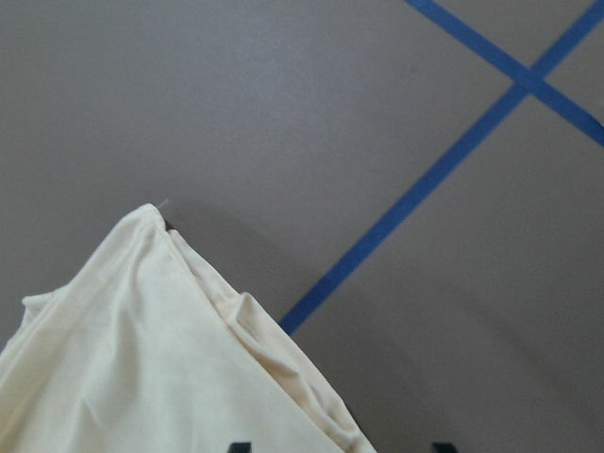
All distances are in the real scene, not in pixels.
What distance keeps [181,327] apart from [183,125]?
120 mm

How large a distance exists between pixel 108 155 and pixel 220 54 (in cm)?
9.3

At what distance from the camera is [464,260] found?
21.4 centimetres

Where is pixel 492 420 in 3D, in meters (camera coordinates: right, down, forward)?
(0.086, 0.089, 0.199)

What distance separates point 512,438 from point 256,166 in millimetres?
184

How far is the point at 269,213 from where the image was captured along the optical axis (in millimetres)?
240

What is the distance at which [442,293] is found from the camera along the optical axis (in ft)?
0.700

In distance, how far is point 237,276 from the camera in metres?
0.237

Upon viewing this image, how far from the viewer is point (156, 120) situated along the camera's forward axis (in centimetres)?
26.7

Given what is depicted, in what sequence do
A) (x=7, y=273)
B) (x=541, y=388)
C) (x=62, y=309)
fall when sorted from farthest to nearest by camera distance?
(x=7, y=273) > (x=62, y=309) > (x=541, y=388)

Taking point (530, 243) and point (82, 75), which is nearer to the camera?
point (530, 243)

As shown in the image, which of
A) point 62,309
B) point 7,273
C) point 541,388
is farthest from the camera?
point 7,273

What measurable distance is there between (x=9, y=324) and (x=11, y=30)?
0.205 metres

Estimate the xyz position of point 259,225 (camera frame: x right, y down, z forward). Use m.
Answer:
(-0.024, 0.000, 0.240)

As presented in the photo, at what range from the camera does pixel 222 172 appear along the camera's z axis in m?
0.251

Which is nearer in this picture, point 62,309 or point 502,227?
point 502,227

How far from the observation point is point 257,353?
209 millimetres

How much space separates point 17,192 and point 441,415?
0.921 ft

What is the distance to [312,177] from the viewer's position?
0.782 feet

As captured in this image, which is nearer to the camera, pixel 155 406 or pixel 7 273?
pixel 155 406

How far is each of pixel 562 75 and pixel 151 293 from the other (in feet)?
0.766

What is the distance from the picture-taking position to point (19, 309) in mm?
261

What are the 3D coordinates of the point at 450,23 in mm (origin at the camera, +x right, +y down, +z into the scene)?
(80, -110, 236)
